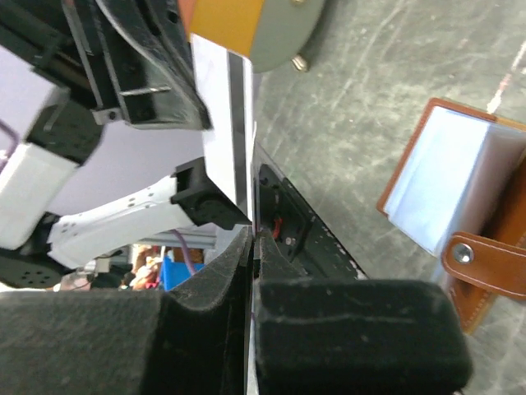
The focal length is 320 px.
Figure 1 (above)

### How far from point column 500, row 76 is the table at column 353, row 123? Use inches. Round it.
6

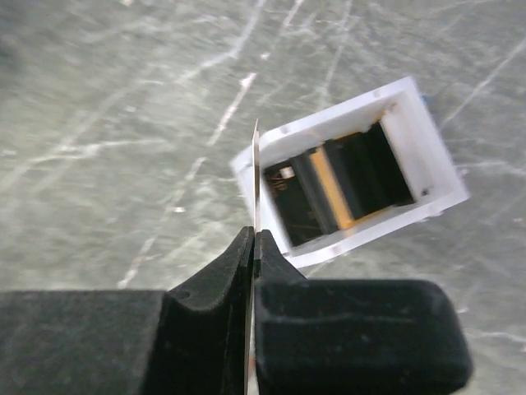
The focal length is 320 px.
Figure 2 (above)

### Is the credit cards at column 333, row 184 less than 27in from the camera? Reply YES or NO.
YES

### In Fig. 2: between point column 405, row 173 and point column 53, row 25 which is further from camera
point column 53, row 25

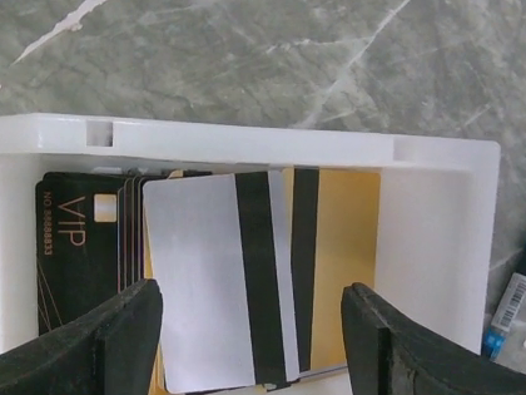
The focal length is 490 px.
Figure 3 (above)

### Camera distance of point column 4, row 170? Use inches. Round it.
6

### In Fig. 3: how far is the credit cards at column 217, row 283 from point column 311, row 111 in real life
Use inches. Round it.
4

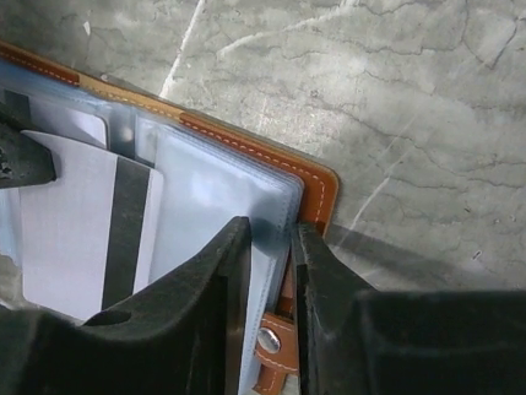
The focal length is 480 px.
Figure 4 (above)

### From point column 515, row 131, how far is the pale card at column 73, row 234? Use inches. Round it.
6

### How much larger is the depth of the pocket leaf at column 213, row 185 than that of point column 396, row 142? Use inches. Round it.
1

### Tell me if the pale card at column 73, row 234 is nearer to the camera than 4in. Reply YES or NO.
NO

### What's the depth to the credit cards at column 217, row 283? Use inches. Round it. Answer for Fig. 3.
7

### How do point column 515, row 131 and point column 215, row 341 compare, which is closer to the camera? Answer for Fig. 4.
point column 215, row 341

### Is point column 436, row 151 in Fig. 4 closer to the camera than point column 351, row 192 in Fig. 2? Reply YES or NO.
YES

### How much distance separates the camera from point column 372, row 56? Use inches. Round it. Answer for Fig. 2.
15

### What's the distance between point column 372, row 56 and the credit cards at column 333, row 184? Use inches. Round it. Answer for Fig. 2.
6

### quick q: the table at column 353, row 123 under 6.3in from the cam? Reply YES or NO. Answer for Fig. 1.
NO

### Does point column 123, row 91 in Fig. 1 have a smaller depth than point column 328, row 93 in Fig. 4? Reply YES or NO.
NO

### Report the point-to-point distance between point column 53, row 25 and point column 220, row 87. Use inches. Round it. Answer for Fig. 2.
8

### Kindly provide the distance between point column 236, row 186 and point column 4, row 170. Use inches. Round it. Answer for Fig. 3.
3

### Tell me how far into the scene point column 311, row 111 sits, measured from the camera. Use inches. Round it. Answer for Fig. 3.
9

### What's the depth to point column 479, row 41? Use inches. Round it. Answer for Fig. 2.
15

